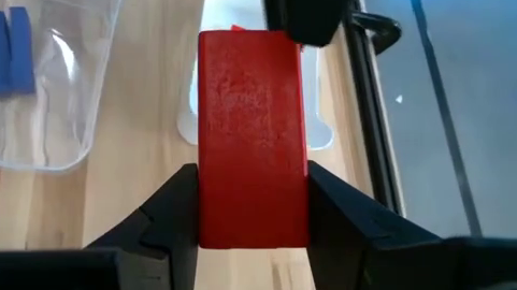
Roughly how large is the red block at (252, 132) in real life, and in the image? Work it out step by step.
Physical size ≈ 6.0 cm
Opposite edges: (252, 31), (254, 247)
Size in pixels = √((254 − 252)² + (247 − 31)²) = 216 px
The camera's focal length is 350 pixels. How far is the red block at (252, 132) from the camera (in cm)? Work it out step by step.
Distance = focal length × physical size ÷ size in pixels = 350 × 6.0 ÷ 216 = 9.7 cm
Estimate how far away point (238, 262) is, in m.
0.336
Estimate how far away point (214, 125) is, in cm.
9.6
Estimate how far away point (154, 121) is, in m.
0.352
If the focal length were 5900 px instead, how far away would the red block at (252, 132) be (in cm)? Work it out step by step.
Distance = focal length × physical size ÷ size in pixels = 5900 × 6.0 ÷ 216 = 163.9 cm
